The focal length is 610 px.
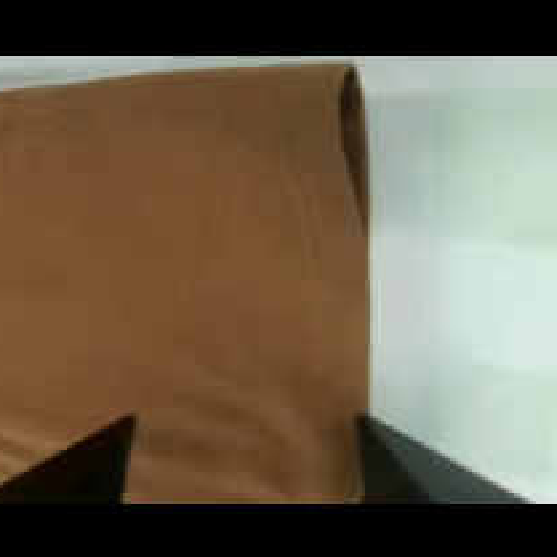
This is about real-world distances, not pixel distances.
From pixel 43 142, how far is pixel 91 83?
0.098 feet

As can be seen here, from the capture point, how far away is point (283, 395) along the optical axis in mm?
224

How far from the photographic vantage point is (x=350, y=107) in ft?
0.581

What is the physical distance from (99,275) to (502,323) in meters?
0.143

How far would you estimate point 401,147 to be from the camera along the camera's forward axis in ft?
0.600

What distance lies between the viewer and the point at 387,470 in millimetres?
167

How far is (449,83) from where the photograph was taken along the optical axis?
6.74 inches

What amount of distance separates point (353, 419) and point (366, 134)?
0.335 ft

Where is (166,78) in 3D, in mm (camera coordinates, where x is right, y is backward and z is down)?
(-35, -194, -63)

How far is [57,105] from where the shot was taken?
0.699ft

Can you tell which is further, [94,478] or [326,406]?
[326,406]

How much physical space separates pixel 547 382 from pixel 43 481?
151mm

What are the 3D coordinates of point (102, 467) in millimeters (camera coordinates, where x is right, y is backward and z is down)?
(-46, -155, 50)

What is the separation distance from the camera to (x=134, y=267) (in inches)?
8.83

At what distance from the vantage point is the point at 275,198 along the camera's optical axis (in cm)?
19.5

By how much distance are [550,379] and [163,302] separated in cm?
13.3

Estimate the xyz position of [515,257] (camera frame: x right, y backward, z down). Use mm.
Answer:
(69, -184, -6)

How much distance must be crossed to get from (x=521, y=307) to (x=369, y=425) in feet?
0.190

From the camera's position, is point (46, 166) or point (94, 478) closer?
point (94, 478)

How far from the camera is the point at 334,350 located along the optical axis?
21.3 cm
